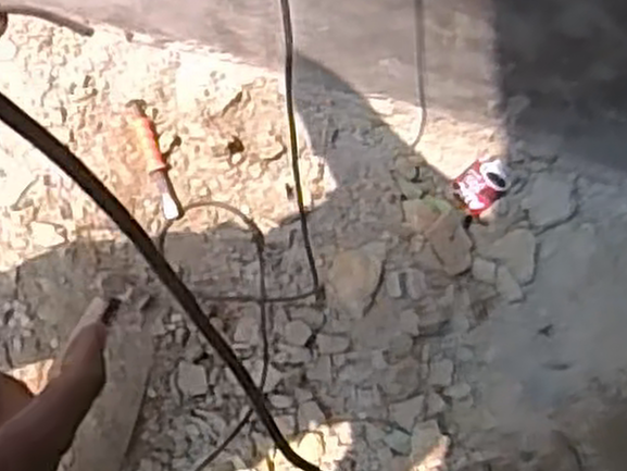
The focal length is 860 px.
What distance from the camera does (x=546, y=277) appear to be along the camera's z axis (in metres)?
1.387

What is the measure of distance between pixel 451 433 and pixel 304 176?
1.543 ft

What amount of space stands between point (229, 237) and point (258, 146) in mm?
155

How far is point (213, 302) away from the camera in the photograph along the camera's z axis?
4.467 feet

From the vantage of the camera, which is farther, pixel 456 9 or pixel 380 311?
pixel 380 311

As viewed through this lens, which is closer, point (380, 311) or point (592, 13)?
point (592, 13)

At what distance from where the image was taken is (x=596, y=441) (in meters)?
1.331

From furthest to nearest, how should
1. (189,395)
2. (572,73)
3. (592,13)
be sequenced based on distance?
(189,395) > (572,73) > (592,13)

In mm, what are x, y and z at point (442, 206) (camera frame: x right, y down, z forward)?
(209, -47, 1399)

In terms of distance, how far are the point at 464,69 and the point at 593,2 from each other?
26.3 cm

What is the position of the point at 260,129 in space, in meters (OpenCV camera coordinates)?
(-0.087, -0.170, 1.404)

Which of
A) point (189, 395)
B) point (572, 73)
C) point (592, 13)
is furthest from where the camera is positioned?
point (189, 395)

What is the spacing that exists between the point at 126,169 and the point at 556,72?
2.201 ft

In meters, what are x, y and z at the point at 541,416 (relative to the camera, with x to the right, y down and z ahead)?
(0.356, 0.282, 1.343)

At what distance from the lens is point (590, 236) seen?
1.373 m

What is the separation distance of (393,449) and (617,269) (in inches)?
17.88

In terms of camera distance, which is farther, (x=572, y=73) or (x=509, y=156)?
(x=509, y=156)

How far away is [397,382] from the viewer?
1349mm

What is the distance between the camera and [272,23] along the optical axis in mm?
1221

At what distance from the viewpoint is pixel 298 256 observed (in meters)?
1.378

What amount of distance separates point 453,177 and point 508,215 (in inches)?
4.32

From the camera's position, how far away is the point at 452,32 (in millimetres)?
1127

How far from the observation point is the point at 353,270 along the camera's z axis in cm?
137.6
